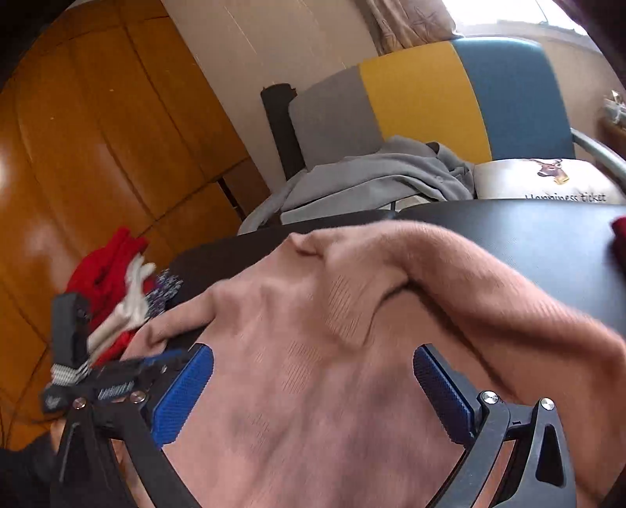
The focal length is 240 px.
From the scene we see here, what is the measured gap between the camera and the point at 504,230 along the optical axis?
0.237 m

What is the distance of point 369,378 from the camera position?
6.73 inches

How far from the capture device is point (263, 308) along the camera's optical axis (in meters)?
0.289

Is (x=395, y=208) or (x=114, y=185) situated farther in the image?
(x=114, y=185)

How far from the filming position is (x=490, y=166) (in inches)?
20.29

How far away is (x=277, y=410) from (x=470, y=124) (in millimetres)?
880

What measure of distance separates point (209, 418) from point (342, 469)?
150 mm

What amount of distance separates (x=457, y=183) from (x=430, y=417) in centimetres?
64.4

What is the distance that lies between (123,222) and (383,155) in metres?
1.050

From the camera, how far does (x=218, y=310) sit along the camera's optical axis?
1.073 feet

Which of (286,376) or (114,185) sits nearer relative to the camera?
(286,376)

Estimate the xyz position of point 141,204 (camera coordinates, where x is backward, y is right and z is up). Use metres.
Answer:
(-0.849, -0.763, 0.308)

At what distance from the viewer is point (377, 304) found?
0.207 meters

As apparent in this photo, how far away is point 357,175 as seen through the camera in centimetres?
67.2

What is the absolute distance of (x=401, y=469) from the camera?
108 millimetres

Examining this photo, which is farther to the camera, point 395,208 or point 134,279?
point 395,208

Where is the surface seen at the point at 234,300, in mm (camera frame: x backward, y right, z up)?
(-309, -103, -36)

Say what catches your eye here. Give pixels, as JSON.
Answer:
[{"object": "wooden wardrobe", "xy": [97, 136]}]
